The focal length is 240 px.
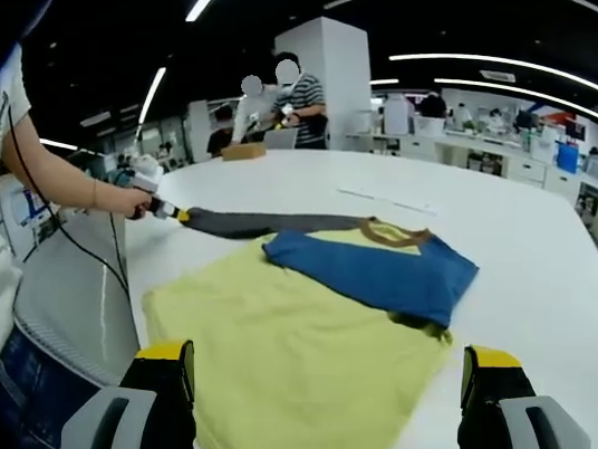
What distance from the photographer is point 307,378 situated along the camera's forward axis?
18.0 centimetres

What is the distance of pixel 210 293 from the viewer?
0.307 metres

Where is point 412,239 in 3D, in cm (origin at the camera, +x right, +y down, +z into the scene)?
(18.9, 2.4, 36.4)

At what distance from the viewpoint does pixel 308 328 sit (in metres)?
0.235

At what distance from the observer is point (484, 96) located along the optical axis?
12.845 ft

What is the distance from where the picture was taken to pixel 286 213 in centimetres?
54.8

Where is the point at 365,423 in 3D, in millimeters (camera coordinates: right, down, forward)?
(47, 156, 131)

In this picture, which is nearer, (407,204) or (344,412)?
(344,412)

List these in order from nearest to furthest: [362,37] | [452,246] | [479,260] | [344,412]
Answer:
[344,412] < [479,260] < [452,246] < [362,37]

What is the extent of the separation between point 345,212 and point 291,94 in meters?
1.479

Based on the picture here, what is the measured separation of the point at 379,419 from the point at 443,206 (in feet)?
1.640

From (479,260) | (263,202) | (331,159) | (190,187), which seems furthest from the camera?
(331,159)

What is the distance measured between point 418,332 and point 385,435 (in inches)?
4.61

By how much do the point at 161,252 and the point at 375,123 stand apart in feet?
8.884

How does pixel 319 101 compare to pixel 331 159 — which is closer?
pixel 331 159

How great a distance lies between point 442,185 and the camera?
24.78 inches

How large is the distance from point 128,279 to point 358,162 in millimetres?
944

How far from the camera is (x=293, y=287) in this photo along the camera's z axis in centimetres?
30.1

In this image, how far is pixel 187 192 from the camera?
899 millimetres

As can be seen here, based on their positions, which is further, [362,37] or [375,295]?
[362,37]

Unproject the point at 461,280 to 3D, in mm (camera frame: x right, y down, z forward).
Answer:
(212, 73, 251)

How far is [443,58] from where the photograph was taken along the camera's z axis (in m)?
3.793

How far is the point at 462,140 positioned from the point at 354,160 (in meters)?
2.064
